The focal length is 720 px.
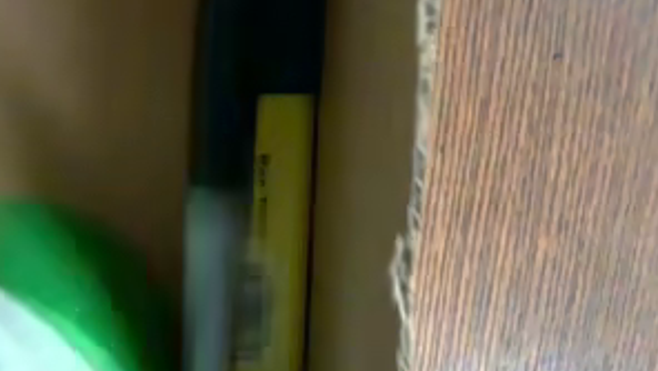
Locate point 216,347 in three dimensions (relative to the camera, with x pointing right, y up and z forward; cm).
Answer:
(-2.6, -3.7, 16.2)

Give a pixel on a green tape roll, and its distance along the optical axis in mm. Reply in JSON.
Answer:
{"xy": [52, 278], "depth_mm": 141}

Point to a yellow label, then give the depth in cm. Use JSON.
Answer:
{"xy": [278, 225], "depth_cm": 16.0}

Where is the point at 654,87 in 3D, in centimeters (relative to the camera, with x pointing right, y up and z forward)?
(7.6, 2.3, 18.4)

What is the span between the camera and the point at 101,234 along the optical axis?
0.567 feet

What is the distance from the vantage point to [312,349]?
168mm

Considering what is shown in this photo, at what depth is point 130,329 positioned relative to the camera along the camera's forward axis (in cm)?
14.9

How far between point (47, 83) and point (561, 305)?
0.466 ft

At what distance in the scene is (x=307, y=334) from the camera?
168mm

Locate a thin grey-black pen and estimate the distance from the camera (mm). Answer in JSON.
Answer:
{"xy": [214, 225], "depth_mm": 159}

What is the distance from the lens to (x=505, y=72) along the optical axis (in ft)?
0.585

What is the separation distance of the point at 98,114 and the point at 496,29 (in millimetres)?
96

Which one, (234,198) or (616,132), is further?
(616,132)

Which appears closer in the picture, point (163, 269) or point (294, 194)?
point (294, 194)

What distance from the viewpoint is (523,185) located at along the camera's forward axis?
0.614ft

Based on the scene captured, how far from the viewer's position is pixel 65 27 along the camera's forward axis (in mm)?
162

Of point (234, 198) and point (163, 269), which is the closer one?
point (234, 198)

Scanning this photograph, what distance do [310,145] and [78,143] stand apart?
0.058m

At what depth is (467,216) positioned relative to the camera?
0.188 m

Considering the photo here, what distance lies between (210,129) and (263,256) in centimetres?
3.1
